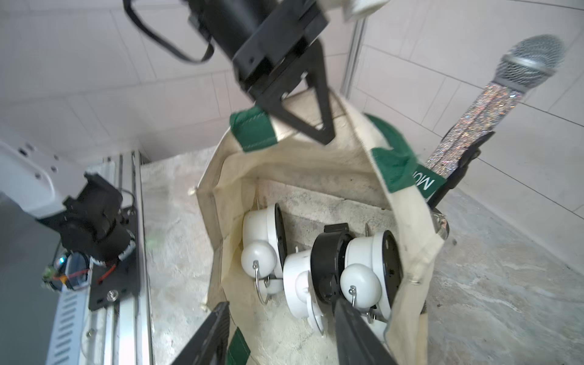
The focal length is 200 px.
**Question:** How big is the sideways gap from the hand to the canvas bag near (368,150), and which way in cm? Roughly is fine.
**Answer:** right: 7 cm

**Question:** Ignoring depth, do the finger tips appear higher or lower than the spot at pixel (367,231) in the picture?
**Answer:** lower

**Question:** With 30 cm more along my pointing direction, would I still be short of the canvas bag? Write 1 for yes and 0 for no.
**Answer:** 0

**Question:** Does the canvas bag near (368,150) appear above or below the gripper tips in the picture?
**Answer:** above

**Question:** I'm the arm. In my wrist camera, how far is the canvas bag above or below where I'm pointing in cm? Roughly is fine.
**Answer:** up: 4 cm

